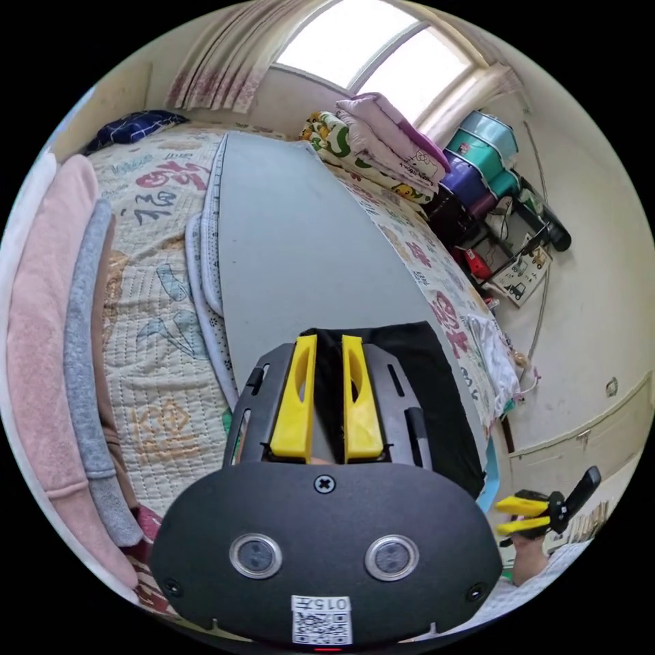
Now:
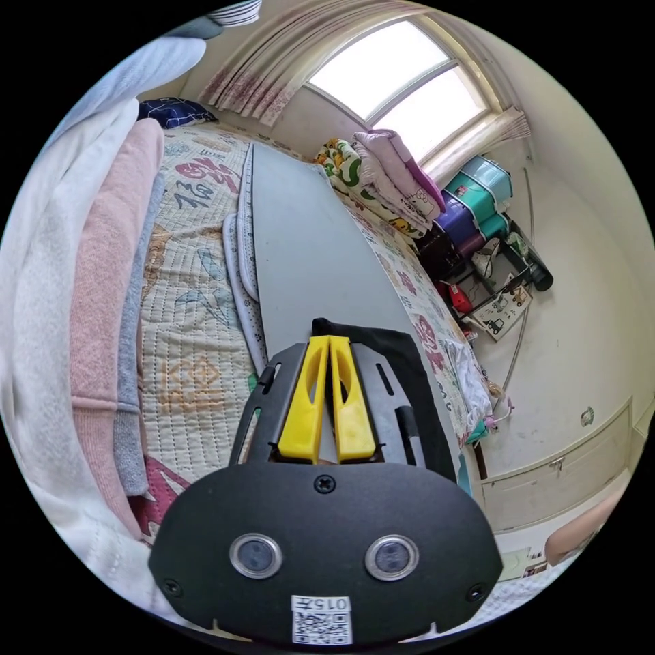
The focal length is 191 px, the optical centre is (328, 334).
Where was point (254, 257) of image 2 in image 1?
[218, 262]
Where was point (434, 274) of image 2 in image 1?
[447, 240]
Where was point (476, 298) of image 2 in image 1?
[494, 262]
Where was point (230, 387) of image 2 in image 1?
[203, 430]
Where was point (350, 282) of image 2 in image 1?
[347, 266]
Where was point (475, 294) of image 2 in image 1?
[492, 258]
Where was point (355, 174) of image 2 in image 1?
[344, 143]
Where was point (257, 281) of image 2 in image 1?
[221, 291]
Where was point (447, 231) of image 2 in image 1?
[456, 193]
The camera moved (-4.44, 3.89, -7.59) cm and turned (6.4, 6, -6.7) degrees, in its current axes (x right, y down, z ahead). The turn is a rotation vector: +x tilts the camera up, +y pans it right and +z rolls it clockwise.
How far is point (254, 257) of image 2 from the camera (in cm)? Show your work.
Same point in image 1: (218, 262)
Lens distortion: too large to triangulate
Estimated depth ~ 32.4 cm
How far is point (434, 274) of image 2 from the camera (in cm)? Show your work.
Same point in image 1: (447, 240)
Lens distortion: too large to triangulate
Estimated depth ~ 220.8 cm
